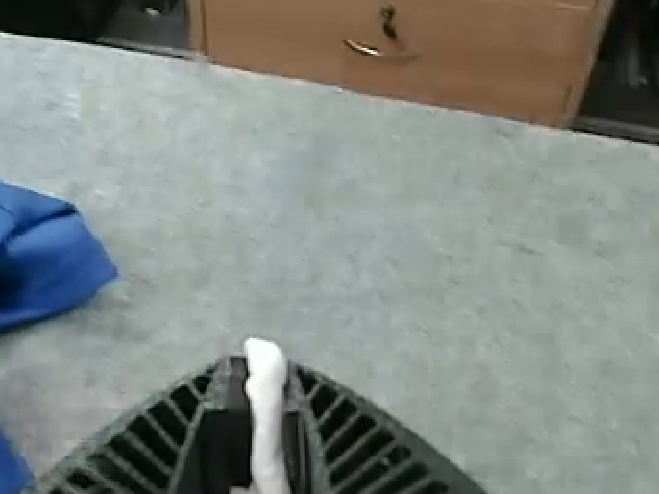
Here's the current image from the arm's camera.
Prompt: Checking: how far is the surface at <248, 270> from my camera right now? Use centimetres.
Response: 32.8

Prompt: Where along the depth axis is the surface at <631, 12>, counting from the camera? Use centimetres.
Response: 155.1

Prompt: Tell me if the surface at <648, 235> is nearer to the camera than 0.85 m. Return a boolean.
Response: true

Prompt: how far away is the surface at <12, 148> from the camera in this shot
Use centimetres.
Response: 37.1

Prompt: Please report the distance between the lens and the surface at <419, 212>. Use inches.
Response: 14.0

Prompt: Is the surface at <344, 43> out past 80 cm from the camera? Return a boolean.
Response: true

